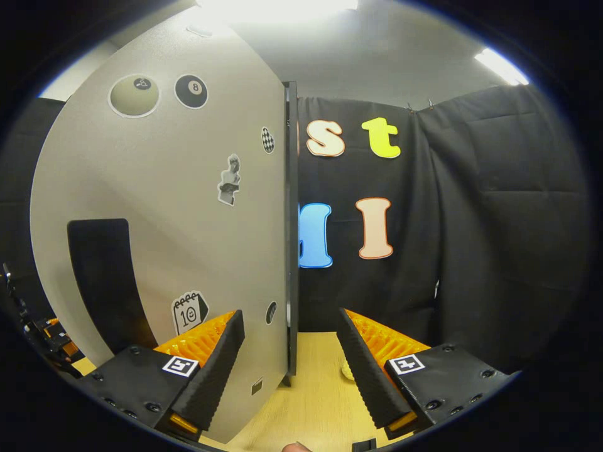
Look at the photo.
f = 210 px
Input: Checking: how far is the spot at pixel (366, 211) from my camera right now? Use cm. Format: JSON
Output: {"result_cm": 88.3}
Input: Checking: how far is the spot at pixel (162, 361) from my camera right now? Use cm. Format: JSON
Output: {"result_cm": 5.6}
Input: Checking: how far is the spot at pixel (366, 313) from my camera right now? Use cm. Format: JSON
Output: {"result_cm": 86.5}
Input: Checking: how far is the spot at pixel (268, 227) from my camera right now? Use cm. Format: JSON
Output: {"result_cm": 29.0}
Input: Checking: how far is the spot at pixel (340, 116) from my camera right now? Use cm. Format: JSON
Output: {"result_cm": 93.7}
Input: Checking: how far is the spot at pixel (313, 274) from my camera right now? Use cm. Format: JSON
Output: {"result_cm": 85.0}
